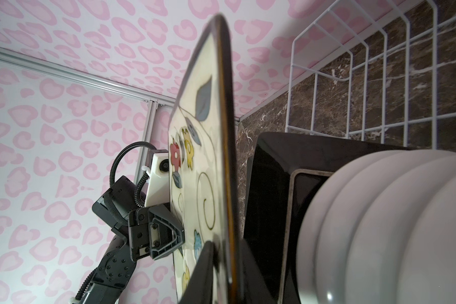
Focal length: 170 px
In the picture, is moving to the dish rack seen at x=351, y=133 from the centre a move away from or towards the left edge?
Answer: away from
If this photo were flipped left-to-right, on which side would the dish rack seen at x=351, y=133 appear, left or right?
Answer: left
